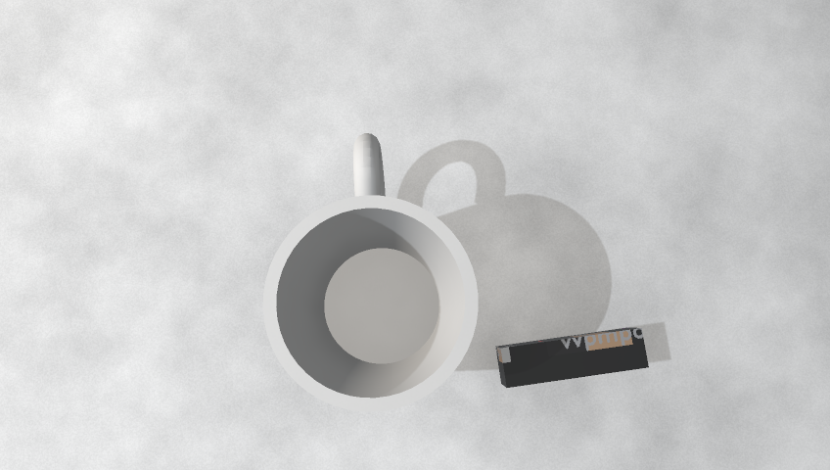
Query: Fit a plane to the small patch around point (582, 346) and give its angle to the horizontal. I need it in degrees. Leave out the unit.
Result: 0
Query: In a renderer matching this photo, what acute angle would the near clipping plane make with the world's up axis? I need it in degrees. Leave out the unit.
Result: 83
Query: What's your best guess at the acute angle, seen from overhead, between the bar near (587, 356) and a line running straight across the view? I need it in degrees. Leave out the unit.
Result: 8
